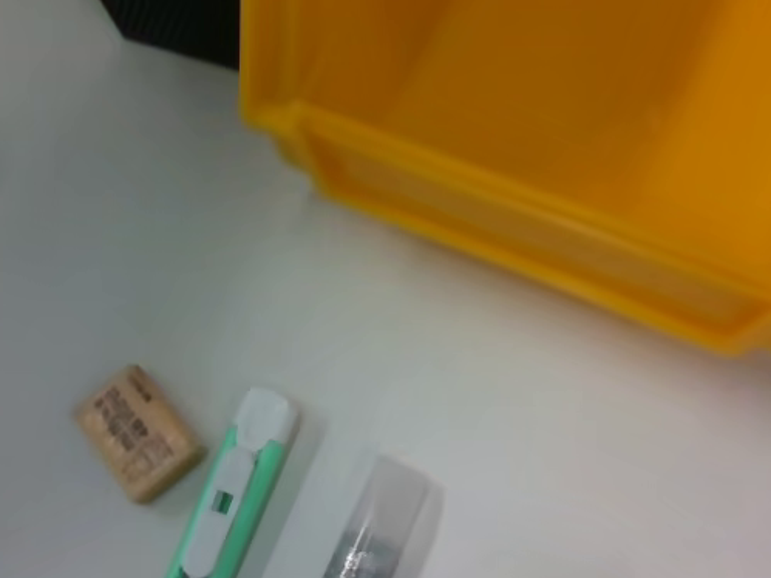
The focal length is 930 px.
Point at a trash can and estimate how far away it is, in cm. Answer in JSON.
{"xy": [501, 99], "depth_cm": 27.2}
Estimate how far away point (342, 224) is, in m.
0.270
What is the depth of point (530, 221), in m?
0.209
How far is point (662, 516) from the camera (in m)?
0.228
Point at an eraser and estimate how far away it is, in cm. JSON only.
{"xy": [138, 431], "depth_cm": 24.6}
